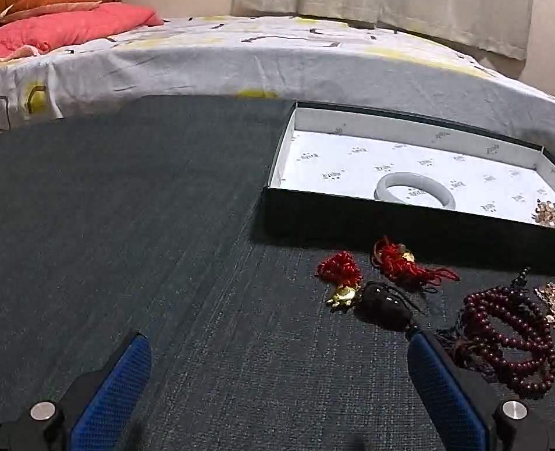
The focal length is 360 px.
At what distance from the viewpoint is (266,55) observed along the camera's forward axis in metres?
0.602

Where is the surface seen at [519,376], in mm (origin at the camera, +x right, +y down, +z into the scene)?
(127, 77, 144)

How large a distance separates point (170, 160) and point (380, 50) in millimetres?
557

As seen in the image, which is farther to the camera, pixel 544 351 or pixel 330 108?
pixel 330 108

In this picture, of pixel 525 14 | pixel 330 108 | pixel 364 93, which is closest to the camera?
pixel 330 108

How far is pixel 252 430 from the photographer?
0.129 m

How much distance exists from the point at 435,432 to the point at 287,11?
79.89 inches

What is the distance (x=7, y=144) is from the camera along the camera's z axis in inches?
14.97

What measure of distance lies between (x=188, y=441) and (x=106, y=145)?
332mm

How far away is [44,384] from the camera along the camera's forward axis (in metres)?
0.132

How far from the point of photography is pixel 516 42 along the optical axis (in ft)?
4.970

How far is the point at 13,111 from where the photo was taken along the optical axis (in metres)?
0.701

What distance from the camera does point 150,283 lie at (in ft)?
0.641

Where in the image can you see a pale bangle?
[415, 190]

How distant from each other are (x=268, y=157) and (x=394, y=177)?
0.390ft

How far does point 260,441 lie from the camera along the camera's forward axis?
0.411 ft

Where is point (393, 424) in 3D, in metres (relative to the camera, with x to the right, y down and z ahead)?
(0.050, 0.085, 0.132)

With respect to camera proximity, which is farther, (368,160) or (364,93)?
(364,93)
